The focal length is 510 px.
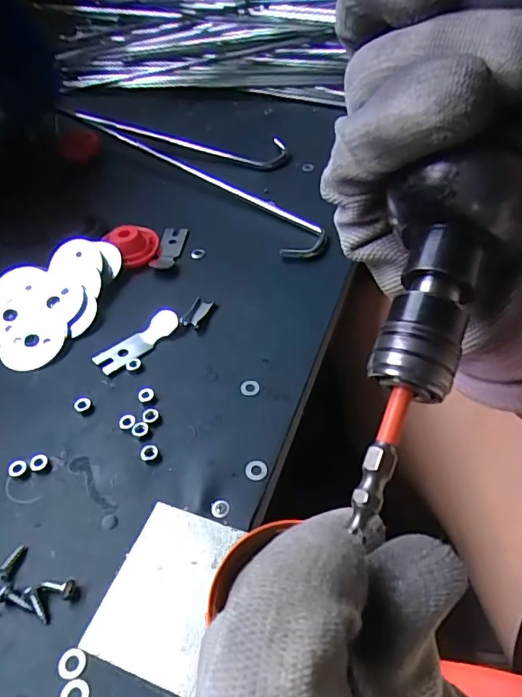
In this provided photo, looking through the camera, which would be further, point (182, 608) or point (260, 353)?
point (260, 353)

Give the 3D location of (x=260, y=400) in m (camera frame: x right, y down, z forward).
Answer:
(0.000, 0.033, 0.324)

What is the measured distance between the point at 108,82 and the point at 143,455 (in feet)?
1.795

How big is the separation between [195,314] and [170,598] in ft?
0.645

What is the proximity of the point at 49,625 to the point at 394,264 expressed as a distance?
22.8cm

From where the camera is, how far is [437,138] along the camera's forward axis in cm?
10.7

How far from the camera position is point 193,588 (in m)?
0.242

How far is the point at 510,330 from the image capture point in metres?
0.136

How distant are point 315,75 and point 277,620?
2.136 feet

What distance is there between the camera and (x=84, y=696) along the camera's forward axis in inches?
8.63

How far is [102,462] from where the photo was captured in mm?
297

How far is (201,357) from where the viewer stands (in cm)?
34.6

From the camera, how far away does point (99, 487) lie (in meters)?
0.287

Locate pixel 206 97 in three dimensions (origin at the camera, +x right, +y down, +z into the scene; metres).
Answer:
(-0.067, -0.309, 0.627)

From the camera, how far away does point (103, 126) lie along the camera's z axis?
1.777 feet

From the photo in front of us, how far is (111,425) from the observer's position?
0.314 meters

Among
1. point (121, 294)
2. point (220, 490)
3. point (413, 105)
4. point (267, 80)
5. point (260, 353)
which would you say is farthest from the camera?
point (267, 80)

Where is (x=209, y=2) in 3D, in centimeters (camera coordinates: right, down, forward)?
(-6.2, -41.8, 61.6)

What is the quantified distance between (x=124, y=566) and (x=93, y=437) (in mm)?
85

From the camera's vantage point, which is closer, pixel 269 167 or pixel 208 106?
pixel 269 167

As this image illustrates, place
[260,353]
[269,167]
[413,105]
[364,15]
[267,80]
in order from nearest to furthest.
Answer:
1. [413,105]
2. [364,15]
3. [260,353]
4. [269,167]
5. [267,80]

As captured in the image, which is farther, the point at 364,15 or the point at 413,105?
the point at 364,15

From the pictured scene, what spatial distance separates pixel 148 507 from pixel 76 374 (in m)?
0.114
